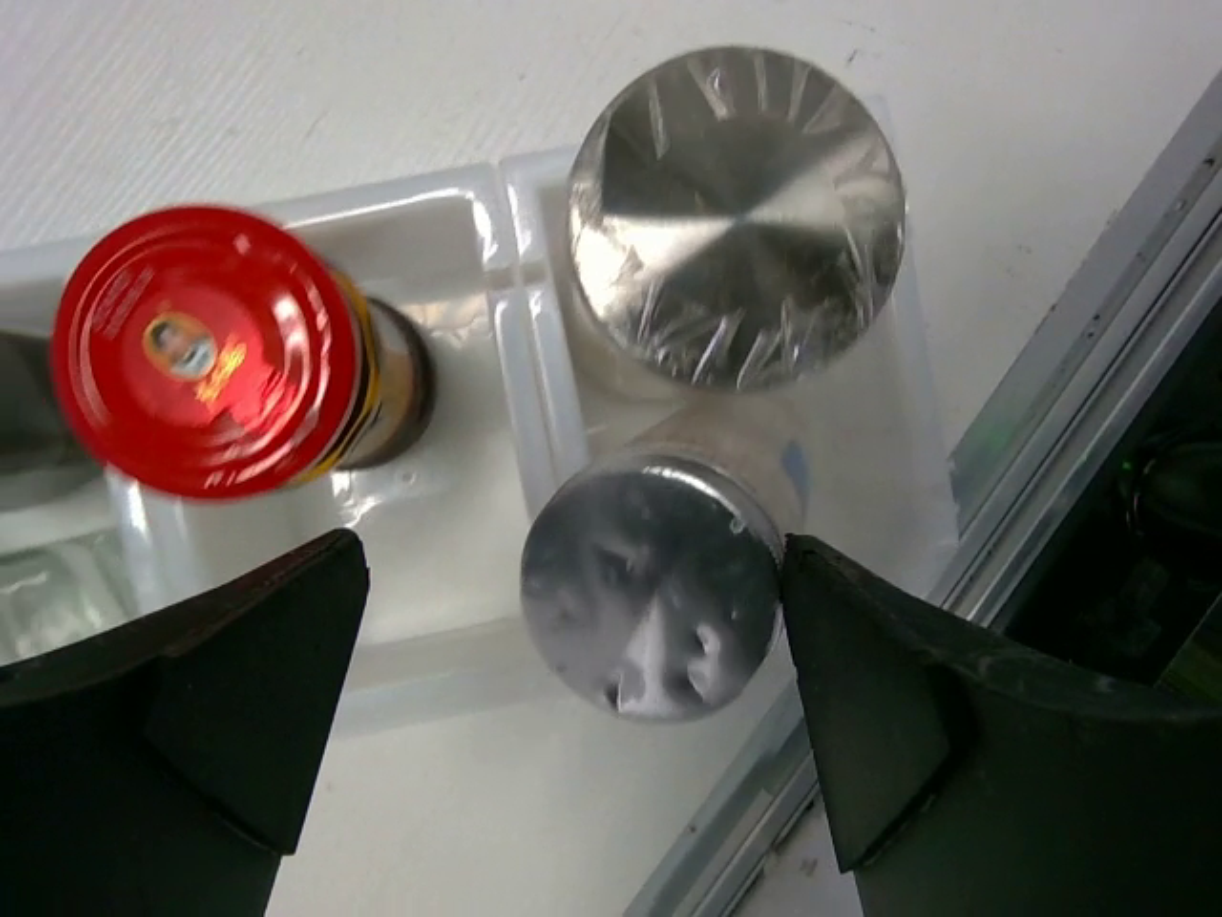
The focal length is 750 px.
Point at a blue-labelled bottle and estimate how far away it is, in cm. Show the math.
Location: (652, 593)
Edge pixels: (534, 520), (778, 574)
Size in pixels = sqrt((778 - 534)^2 + (574 - 520)^2) = 250 px
Physical size ≈ 4.8 cm
Distance = focal length * physical size / size in pixels = 750 * 4.8 / 250 = 14.4 cm
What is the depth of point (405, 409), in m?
0.250
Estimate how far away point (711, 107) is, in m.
0.144
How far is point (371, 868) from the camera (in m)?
0.310
